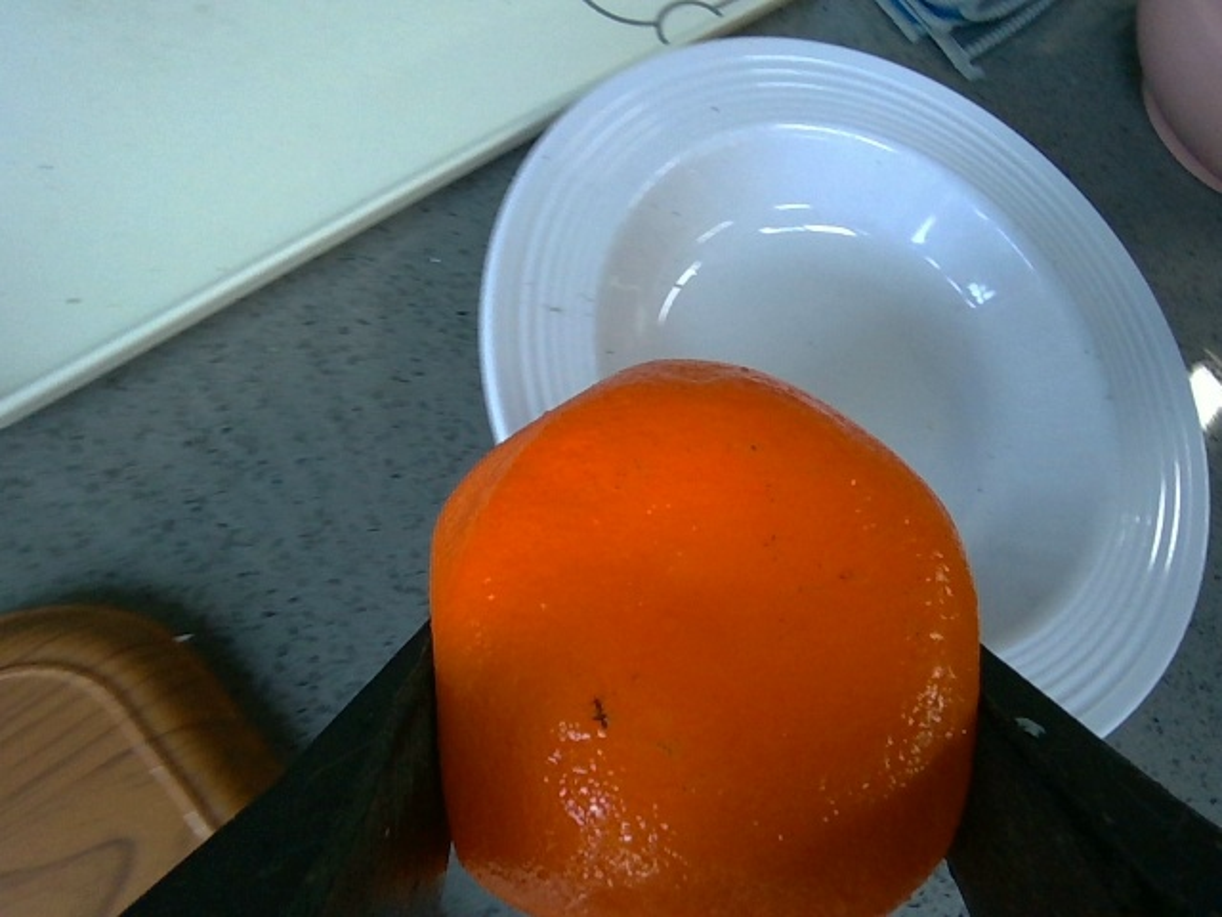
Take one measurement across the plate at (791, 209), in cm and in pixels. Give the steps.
Actual size ≈ 21.6 cm
Edges: (523, 165), (1205, 501)
Size in pixels = √((1205 - 523)² + (501 - 165)²) = 760 px
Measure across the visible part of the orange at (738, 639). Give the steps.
Actual size ≈ 5.7 cm
Edges: (436, 639), (976, 639)
Size in pixels = 976 - 436 = 540 px
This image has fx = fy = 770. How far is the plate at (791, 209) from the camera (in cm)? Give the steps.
Depth = focal length · actual size / size in pixels = 770 · 21.6 / 760 = 21.9 cm
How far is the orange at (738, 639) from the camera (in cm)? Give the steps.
Depth = focal length · actual size / size in pixels = 770 · 5.7 / 540 = 8.1 cm
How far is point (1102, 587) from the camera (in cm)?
20.7
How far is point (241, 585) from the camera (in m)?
0.18
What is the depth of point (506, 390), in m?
0.18
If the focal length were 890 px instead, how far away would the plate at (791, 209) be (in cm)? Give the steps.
Depth = focal length · actual size / size in pixels = 890 · 21.6 / 760 = 25.3 cm
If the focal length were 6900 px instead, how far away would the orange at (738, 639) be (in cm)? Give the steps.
Depth = focal length · actual size / size in pixels = 6900 · 5.7 / 540 = 72.8 cm
